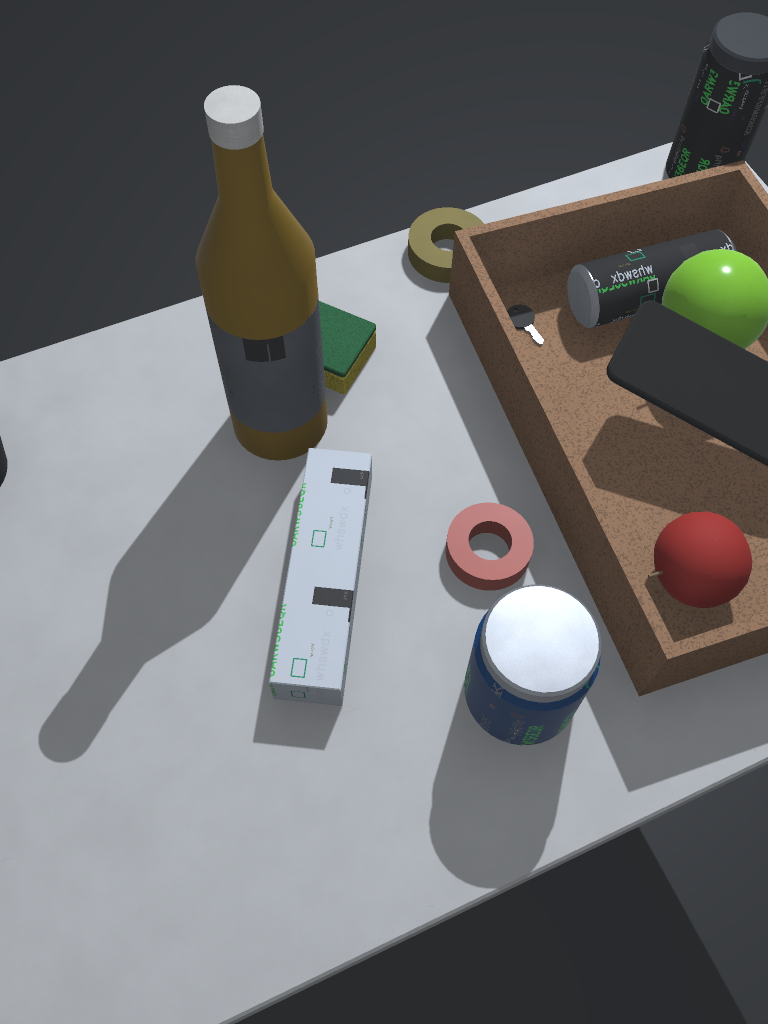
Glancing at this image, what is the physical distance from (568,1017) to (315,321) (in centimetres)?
97.9

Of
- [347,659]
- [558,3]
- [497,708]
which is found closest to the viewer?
[497,708]

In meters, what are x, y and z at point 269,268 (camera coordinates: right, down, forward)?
(-0.069, -0.148, 0.591)

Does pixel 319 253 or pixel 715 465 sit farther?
pixel 319 253

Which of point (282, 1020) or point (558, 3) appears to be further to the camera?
point (558, 3)

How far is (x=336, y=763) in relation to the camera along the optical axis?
654 millimetres

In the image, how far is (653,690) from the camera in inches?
26.61

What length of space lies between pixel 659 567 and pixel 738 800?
80.4 centimetres

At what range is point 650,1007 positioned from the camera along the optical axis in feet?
4.00

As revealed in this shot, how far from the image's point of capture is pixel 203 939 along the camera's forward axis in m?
0.60

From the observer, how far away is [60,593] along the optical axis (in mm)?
711

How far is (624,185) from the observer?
2.994 feet

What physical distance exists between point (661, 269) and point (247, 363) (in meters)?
0.36

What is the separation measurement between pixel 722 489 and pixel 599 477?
0.10 metres

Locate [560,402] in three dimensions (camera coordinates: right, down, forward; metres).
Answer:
(0.143, -0.089, 0.791)

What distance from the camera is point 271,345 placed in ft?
2.10

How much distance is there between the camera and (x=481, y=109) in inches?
78.74
